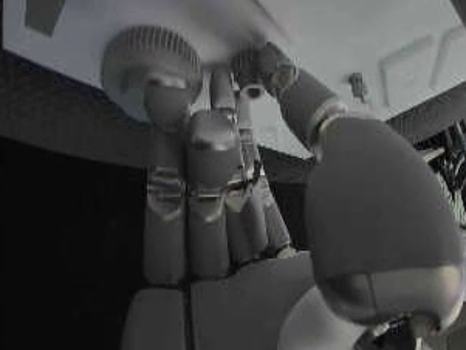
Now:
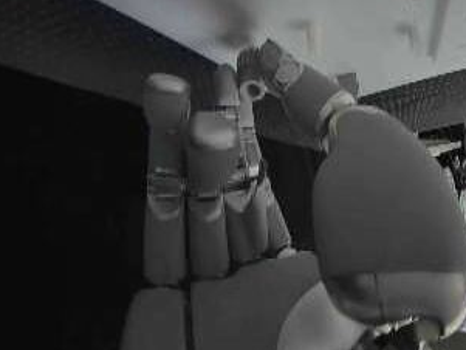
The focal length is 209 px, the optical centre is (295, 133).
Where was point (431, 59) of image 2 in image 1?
[388, 109]
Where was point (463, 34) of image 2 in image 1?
[406, 92]
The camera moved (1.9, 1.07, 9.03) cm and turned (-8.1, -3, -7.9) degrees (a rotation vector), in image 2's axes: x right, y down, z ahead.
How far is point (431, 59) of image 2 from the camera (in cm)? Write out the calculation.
In image 1: (388, 109)
Lens distortion: too large to triangulate
Depth ≈ 17.1 cm
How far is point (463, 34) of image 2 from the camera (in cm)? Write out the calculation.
In image 1: (406, 92)
Lens distortion: too large to triangulate
Depth ≈ 12.6 cm
